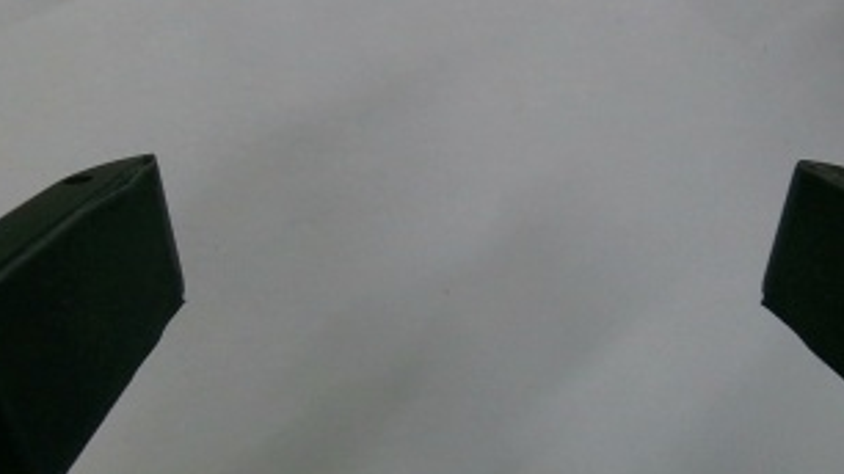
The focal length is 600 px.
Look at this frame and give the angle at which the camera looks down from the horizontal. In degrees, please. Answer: 65
